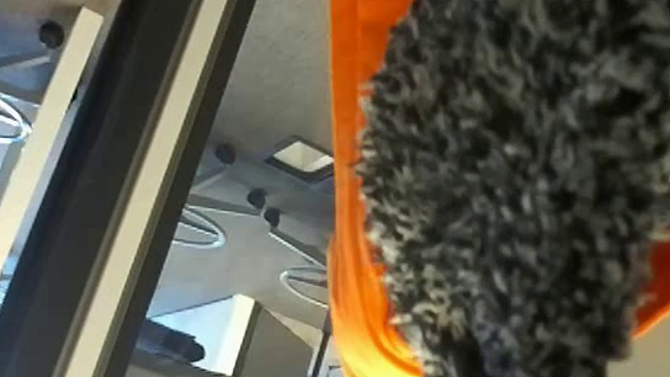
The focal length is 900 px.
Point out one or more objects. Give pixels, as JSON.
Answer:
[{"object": "sock", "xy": [553, 116]}]

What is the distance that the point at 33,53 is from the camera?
296.0cm

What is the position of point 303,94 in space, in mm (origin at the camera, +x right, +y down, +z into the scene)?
(-93, -276, 2738)

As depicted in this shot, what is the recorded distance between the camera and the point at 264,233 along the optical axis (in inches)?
146.23

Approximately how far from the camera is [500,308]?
138mm

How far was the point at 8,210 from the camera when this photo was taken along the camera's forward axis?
2.562 m

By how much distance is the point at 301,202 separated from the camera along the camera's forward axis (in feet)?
11.514

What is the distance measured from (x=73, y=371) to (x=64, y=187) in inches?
5.96

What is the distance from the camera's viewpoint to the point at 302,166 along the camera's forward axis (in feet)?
10.655

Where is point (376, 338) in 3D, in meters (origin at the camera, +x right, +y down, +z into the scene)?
(0.014, 0.049, 0.293)

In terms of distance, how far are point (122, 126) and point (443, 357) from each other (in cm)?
64.3

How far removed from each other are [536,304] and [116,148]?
655mm

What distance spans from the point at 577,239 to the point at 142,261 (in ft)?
2.089

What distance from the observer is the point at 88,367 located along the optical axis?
0.692 meters

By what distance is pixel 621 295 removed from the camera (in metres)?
0.128
